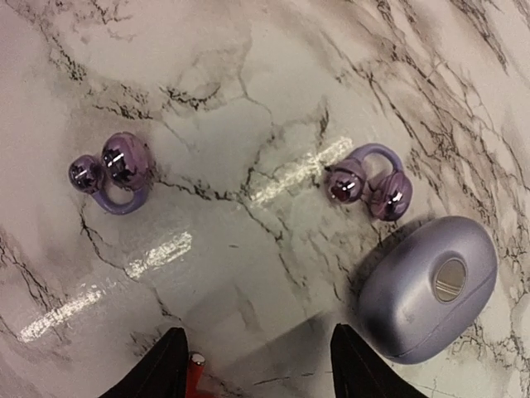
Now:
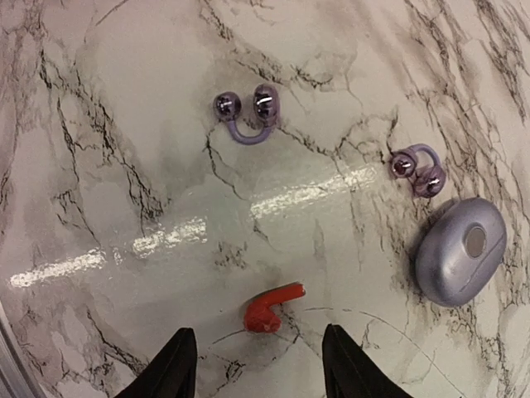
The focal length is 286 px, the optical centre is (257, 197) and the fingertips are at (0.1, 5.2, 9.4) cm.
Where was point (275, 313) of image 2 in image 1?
[218, 394]
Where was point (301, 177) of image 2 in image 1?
[203, 238]
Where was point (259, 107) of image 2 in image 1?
[115, 169]
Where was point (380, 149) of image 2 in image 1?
[309, 168]
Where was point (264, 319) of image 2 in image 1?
out of view
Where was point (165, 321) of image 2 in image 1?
out of view
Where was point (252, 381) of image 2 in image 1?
out of view
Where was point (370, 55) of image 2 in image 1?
[272, 36]
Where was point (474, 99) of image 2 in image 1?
[437, 57]
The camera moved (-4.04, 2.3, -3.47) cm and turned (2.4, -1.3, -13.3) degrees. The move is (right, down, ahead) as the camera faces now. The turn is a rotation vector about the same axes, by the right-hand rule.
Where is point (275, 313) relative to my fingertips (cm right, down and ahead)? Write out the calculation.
Same point in image 1: (218, 394)
Lens distortion: too large to triangulate
Estimated depth: about 12.2 cm
Right of the camera: about 0.8 cm
Down from the camera: about 5.3 cm
Offset = (right, down, depth) - fingertips = (0.8, 5.3, 12.2) - (0.1, 5.2, 9.4) = (0.7, 0.1, 2.8) cm
Would the fingertips close on that exact spot? no
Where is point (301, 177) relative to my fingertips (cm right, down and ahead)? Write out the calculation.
Same point in image 1: (203, 238)
Lens distortion: small
With the camera's turn undone = (203, 238) rotated by (-2.4, 1.3, 13.3) degrees = (200, 237)
Parallax in x = 200 - 301 = -101 px
Pixels from centre = 200 - 257 = -57 px
Depth = (focal length * move right - pixels from centre * move ahead) / parallax = (286 * (-4.04) - (-57) * (-3.47)) / (-101) = (-1155.44 - 197.79) / (-101) = -1353.23 / (-101) = 13.4 cm
Right of the camera = (x - centre x) * depth / focal length = (301 - 257) * 13.4 / 286 = 2.1 cm
Down from the camera = (y - centre y) * depth / focal length = (177 - 197) * 13.4 / 286 = -0.9 cm
Offset = (right, down, depth) - fingertips = (2.1, -0.9, 13.4) - (0.1, 5.2, 9.4) = (2.0, -6.1, 4.0) cm
Would the fingertips close on that exact spot? no
